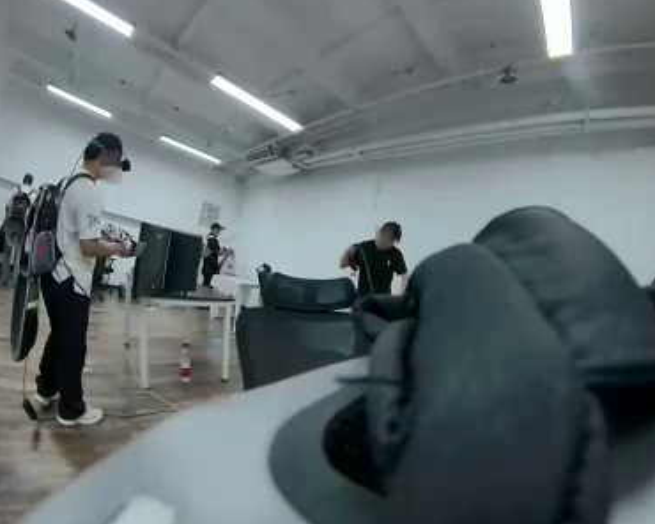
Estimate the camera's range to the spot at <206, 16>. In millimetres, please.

roughly 2478 mm

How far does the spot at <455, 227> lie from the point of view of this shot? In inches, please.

roughly 114.6 in

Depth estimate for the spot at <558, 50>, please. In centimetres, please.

roughly 103.8 cm

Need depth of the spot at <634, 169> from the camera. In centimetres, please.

roughly 141.0 cm

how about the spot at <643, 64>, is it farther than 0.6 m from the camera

yes

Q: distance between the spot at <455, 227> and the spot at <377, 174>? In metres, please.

roughly 1.571 m

